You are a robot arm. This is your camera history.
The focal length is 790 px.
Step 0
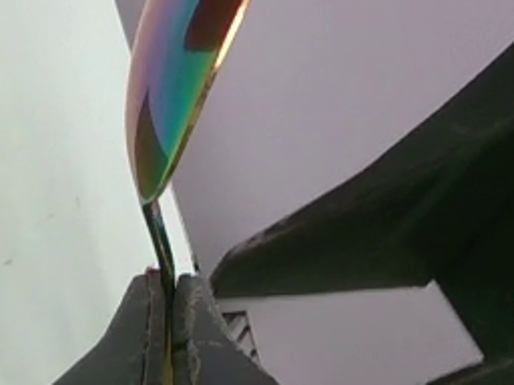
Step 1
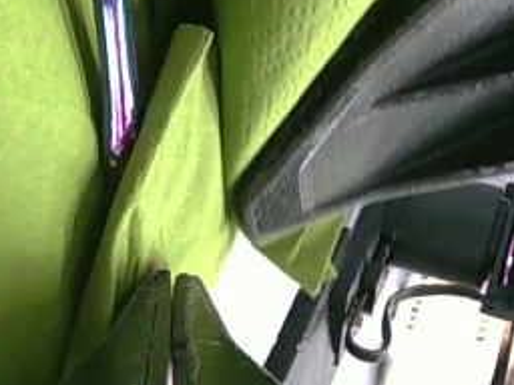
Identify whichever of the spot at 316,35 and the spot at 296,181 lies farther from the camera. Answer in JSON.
{"result": "spot at 296,181"}
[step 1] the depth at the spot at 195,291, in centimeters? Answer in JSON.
{"result_cm": 13.1}
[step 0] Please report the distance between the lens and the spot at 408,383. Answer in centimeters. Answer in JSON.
{"result_cm": 84.5}
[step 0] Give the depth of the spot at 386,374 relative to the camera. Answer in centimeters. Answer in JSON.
{"result_cm": 85.0}
